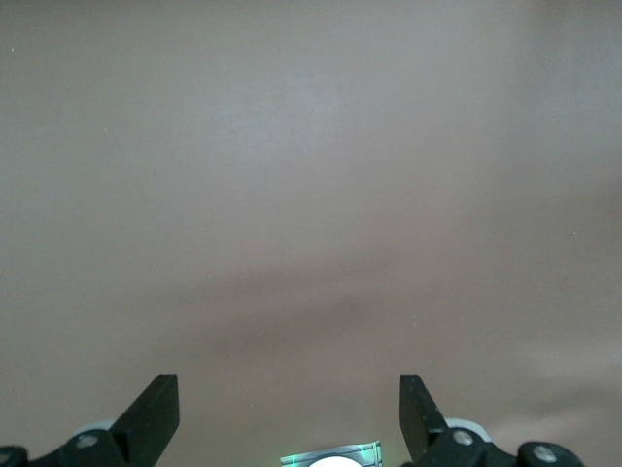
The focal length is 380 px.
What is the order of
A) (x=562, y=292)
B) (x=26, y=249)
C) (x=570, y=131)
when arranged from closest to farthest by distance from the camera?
(x=26, y=249) → (x=570, y=131) → (x=562, y=292)

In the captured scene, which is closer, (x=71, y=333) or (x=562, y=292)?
(x=71, y=333)

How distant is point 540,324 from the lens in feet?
2.40

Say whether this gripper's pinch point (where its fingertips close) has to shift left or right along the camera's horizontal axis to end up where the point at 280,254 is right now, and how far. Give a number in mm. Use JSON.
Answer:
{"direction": "left", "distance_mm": 48}

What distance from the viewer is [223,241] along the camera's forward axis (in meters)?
0.65

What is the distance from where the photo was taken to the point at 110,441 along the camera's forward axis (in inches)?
4.22

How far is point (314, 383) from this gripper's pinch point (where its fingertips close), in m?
0.58

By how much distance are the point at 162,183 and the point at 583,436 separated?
0.97 meters

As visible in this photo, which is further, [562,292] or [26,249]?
[562,292]

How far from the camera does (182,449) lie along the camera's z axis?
703 millimetres

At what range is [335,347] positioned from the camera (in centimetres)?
69.8

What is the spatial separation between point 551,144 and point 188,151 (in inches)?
25.10

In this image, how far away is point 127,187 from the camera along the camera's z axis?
24.28 inches

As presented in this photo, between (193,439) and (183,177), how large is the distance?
0.48 metres

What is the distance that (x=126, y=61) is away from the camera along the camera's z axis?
0.58 m

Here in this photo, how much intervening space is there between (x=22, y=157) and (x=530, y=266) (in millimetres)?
898

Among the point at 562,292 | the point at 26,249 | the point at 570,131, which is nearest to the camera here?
the point at 26,249

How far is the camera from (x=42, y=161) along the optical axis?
59.7 cm

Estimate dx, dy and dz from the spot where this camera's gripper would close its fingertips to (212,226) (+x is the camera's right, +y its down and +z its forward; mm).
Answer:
(-162, -82, 476)

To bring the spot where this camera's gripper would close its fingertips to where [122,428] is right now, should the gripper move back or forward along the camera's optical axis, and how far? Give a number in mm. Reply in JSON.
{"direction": "back", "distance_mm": 46}

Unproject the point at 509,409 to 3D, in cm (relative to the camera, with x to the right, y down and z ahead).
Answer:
(39.6, 34.7, 75.6)

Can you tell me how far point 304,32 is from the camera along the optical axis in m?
0.60

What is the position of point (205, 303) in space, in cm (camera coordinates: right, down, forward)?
(-19.0, 11.4, 66.1)

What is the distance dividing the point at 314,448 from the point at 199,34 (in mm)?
764

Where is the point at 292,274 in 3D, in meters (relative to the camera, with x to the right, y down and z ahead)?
(-0.039, 0.065, 0.667)

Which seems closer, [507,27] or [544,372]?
[507,27]

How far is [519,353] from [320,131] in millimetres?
576
